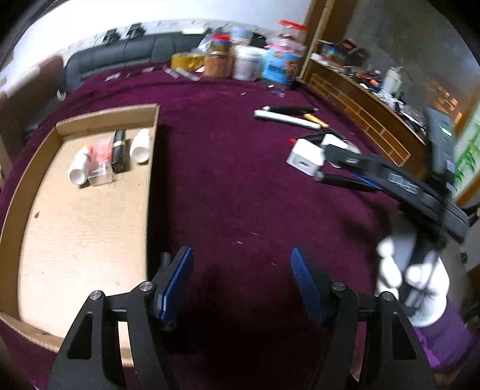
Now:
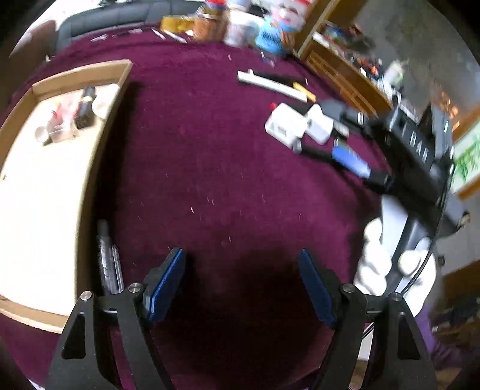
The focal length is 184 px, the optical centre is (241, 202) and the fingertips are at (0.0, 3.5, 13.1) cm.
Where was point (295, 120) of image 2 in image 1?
[314, 152]
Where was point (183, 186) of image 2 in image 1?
[226, 222]
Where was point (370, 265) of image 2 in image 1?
[383, 279]
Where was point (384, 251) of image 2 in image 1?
[395, 266]
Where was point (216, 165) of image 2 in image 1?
[251, 201]
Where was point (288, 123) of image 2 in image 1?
[308, 156]
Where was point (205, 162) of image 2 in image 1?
[241, 199]
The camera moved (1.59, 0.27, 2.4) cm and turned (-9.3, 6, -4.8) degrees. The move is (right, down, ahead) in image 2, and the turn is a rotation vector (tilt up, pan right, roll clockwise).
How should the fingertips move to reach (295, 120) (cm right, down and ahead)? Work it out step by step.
Same point in image 1: (314, 152)
Lens distortion: too large to triangulate
Depth by eye ≈ 22.0 cm
Right of the camera ≈ 7.2 cm
Down from the camera ≈ -11.0 cm
From the fingertips = (right, down, depth) − fingertips = (7.2, -11.0, 22.0) − (0.0, 3.5, 13.1) = (7.2, -14.5, 8.9) cm
Is that point where the fingertips would close? no
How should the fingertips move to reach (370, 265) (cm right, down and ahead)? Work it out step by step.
Same point in image 1: (383, 279)
Lens distortion: too large to triangulate
Depth by eye ≈ 13.0 cm
Right of the camera ≈ 11.7 cm
Down from the camera ≈ 5.7 cm
From the fingertips = (right, down, depth) − fingertips = (11.7, 5.7, 13.0) − (0.0, 3.5, 13.1) = (11.7, 2.2, -0.1) cm
Is that point where the fingertips would close? no
